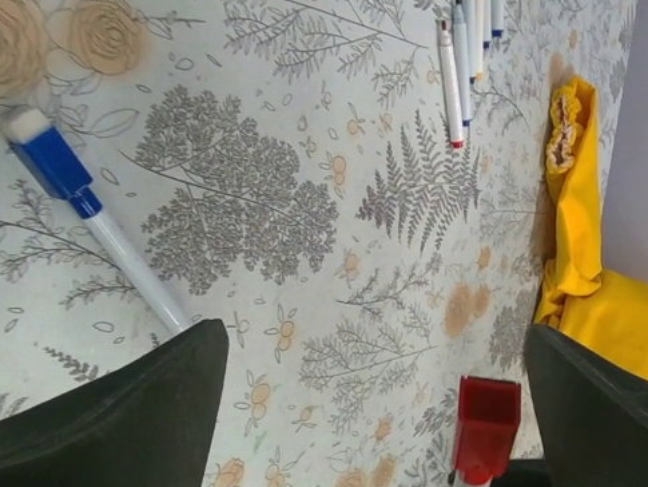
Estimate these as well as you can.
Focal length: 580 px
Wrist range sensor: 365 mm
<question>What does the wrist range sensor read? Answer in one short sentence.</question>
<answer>The wrist range sensor reads 365 mm.</answer>
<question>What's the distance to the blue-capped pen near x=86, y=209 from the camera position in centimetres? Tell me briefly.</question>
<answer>The depth of the blue-capped pen near x=86, y=209 is 21.7 centimetres.</answer>
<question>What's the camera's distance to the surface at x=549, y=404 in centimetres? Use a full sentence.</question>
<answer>The distance from the camera to the surface at x=549, y=404 is 12.1 centimetres.</answer>
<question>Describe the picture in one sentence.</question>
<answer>A gripper's dark fingers reach over a plant-patterned surface holding white markers, a red-capped object and a bright yellow cloth.</answer>
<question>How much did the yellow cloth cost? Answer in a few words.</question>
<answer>Can't tell from the photo.</answer>
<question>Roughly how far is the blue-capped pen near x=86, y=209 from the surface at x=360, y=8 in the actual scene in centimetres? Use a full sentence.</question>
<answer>The real-world distance between the blue-capped pen near x=86, y=209 and the surface at x=360, y=8 is approximately 19.1 centimetres.</answer>
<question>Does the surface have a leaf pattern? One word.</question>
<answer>Yes</answer>
